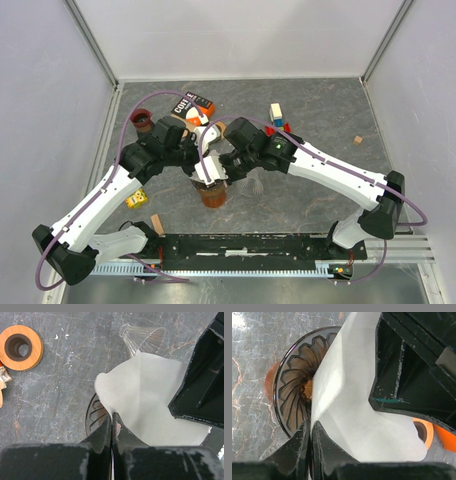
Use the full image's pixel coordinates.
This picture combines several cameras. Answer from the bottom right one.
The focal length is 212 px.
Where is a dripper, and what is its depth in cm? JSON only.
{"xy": [295, 395], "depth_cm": 18.2}
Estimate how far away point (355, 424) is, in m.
0.171
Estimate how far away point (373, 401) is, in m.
0.162
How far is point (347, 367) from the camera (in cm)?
16.1
